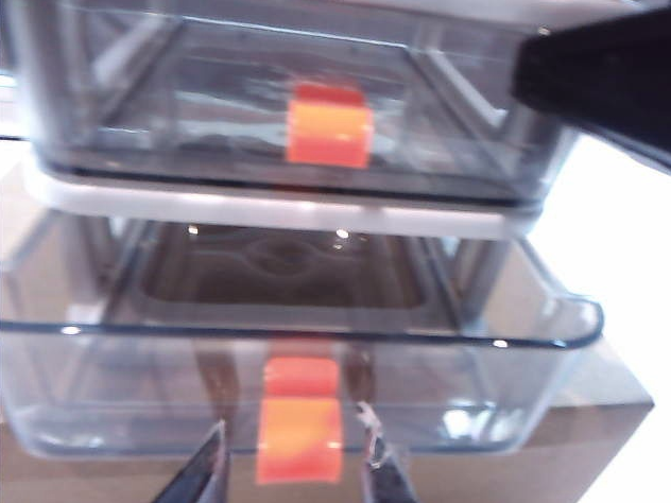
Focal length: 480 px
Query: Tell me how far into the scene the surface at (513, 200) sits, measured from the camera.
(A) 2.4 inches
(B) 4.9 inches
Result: (B) 4.9 inches
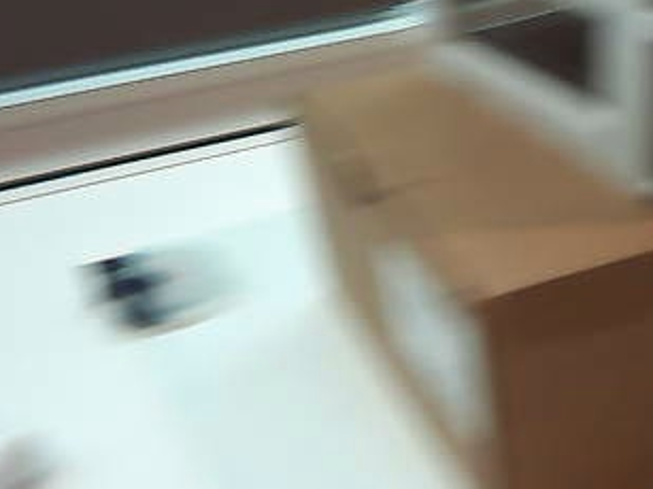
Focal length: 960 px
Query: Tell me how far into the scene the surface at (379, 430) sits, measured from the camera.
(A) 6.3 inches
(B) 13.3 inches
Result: (B) 13.3 inches
